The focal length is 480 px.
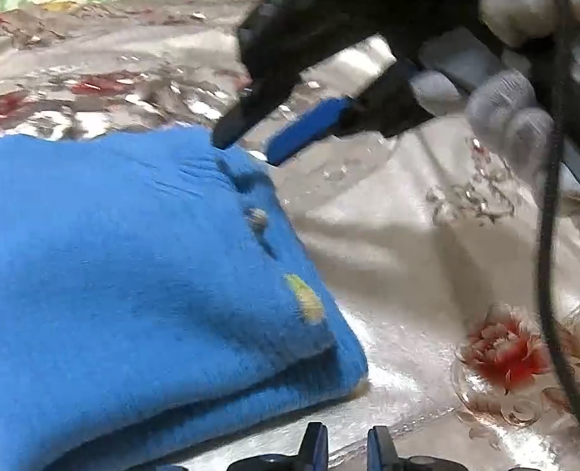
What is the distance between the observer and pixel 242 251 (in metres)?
0.21

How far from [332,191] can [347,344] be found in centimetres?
15.6

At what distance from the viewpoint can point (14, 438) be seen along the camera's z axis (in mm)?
143

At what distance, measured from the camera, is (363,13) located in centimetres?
17.4

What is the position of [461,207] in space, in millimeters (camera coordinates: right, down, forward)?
(126, -24, 339)

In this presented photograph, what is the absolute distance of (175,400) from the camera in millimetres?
169

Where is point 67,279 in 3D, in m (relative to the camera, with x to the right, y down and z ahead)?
(-0.091, 0.014, 0.180)

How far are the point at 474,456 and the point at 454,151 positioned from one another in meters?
0.30

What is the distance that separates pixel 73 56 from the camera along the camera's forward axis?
0.53 metres

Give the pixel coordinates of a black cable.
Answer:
(550, 239)

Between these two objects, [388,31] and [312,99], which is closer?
[388,31]

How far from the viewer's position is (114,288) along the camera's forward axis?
18.3 centimetres

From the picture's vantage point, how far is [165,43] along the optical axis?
0.57 meters

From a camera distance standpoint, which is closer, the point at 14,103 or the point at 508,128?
the point at 508,128

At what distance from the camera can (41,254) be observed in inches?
7.14

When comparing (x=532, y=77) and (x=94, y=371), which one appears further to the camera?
(x=94, y=371)

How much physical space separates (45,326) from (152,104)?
0.29 m

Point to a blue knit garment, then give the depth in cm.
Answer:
[123, 278], 18.6 cm

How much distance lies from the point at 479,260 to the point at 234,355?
181mm

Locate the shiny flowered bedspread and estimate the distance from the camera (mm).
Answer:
(410,239), 306 mm
